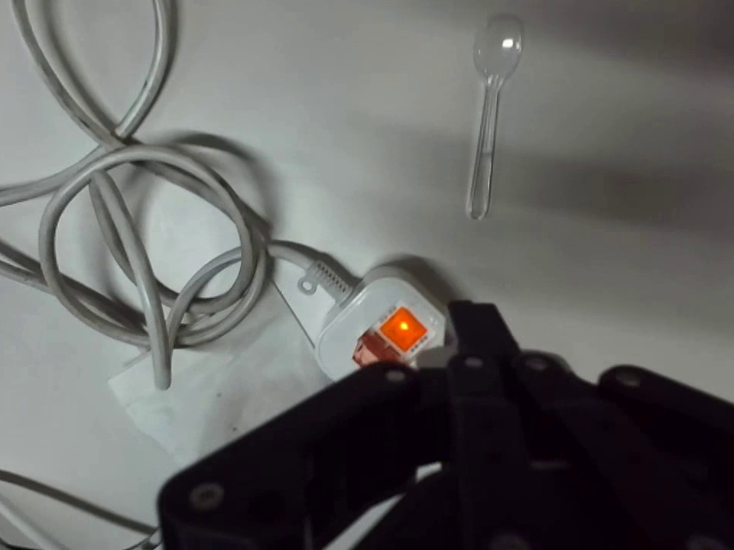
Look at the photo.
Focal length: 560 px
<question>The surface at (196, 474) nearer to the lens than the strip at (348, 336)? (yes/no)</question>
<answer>Yes</answer>
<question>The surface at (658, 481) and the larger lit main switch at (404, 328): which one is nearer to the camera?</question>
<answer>The surface at (658, 481)</answer>
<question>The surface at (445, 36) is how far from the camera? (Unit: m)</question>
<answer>Approx. 0.333 m</answer>
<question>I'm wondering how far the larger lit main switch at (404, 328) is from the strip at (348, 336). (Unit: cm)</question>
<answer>Approx. 3.4 cm</answer>
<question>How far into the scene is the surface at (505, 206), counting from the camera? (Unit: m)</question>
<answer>Approx. 0.349 m</answer>
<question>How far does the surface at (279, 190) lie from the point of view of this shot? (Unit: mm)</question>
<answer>Approx. 353 mm</answer>
